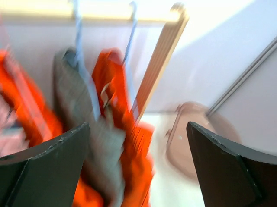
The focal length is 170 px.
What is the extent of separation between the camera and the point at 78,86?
33.5 centimetres

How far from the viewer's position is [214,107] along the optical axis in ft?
3.45

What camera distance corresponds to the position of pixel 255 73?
0.83m

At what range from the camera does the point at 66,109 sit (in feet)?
1.17

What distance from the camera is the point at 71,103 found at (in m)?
0.34

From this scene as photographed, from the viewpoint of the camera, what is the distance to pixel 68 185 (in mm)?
105

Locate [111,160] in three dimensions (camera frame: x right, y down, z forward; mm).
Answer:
(-38, 82, 248)

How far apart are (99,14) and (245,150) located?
25.0 centimetres

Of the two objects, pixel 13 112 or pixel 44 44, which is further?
pixel 44 44

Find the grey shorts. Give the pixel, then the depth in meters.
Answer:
(73, 99), 0.337 meters

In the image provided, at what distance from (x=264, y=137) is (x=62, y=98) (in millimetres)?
897

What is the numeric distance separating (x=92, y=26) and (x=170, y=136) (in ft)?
1.70

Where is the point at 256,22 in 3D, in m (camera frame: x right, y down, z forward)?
(0.452, -0.310, 0.635)

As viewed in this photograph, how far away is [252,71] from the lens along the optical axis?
32.96 inches

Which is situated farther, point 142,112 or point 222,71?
point 222,71

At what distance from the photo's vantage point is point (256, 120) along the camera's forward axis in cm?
83.1

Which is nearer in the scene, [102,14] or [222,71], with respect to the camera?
[102,14]

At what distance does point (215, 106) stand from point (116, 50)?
29.73 inches
